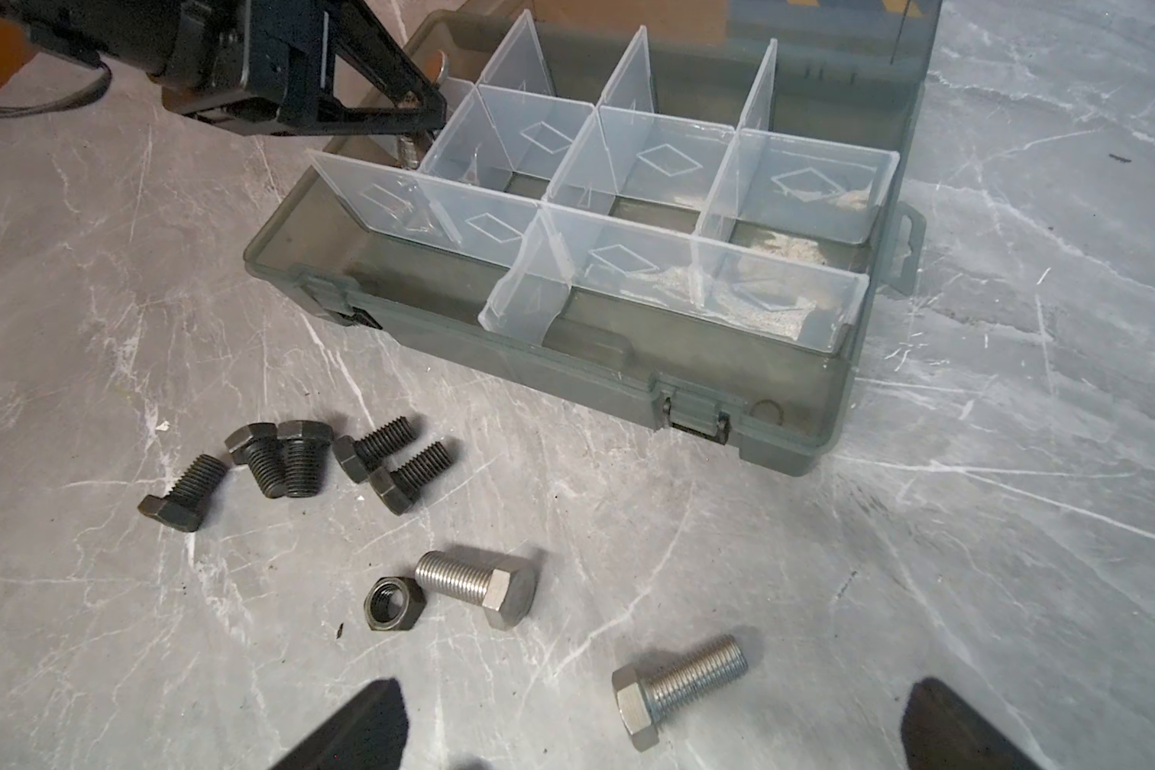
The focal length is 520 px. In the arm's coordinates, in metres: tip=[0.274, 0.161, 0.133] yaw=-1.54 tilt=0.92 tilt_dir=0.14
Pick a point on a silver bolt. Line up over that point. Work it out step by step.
Silver bolt: at (656, 695)
Spot straight below the gripper: (688, 689)
Offset right in the picture ≈ -0.011 m
Offset up in the picture ≈ -0.002 m
Picture right, in the arm's axes = (cos(yaw), sin(yaw)) = (cos(-1.54), sin(-1.54)) = (0.031, -1.000)
Picture up, in the arm's axes = (-sin(yaw), cos(yaw)) = (1.000, 0.031)
Move = offset right × picture right + offset up × picture up = -0.011 × (0.031, -1.000) + (-0.002) × (1.000, 0.031) = (-0.002, 0.011) m
Goal = tip + move = (0.274, 0.161) + (-0.002, 0.011) = (0.272, 0.172) m
Distance to move = √((-0.002)² + 0.011²) = 0.011 m
Already lined up (within 0.02 m)? 0.011 < 0.02, so yes
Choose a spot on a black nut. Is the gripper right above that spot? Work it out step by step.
Black nut: at (396, 596)
Spot straight below the gripper: (688, 689)
Offset right in the picture ≈ -0.130 m
Offset up in the picture ≈ 0.036 m
Picture right, in the arm's axes = (cos(yaw), sin(yaw)) = (cos(-1.54), sin(-1.54)) = (0.031, -1.000)
Picture up, in the arm's axes = (-sin(yaw), cos(yaw)) = (1.000, 0.031)
Move = offset right × picture right + offset up × picture up = -0.130 × (0.031, -1.000) + 0.036 × (1.000, 0.031) = (0.032, 0.131) m
Goal = tip + move = (0.274, 0.161) + (0.032, 0.131) = (0.306, 0.292) m
Distance to move = √(0.032² + 0.131²) = 0.135 m
Lined up (within 0.02 m)? 0.135 ≥ 0.02, so no
